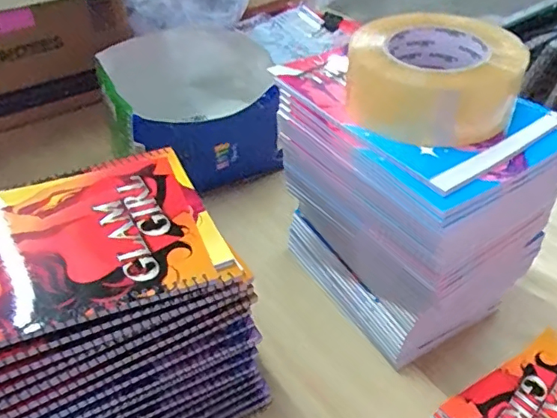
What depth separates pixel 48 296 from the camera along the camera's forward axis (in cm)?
33.6

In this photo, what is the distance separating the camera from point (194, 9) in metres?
0.92

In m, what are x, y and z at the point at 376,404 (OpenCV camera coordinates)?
(0.090, 0.180, 0.487)

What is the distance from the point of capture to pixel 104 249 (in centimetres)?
36.4

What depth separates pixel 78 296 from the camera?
0.33 meters

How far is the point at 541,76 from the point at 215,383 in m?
2.42

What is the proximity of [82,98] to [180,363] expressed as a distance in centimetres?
63.1

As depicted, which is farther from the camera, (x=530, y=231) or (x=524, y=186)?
(x=530, y=231)

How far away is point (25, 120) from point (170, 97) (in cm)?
24.7

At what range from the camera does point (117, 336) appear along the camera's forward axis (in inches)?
13.51

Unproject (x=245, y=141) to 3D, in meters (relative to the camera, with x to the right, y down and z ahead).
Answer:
(-0.041, -0.085, 0.687)

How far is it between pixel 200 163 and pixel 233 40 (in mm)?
260

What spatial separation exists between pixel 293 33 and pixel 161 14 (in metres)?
0.26

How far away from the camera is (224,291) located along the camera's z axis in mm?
364

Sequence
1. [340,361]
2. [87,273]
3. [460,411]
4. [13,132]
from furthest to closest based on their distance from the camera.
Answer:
[13,132]
[340,361]
[460,411]
[87,273]

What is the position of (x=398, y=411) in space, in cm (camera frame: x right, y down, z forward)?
(11.0, 18.5, 48.2)

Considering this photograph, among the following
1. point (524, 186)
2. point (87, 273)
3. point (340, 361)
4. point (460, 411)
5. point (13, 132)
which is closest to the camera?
point (87, 273)

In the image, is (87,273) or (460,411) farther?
(460,411)

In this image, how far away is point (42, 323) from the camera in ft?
1.03

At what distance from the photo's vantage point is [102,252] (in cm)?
36.1

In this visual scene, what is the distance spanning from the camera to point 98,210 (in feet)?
1.30

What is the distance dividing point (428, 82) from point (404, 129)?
0.125 feet

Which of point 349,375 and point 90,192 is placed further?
point 349,375
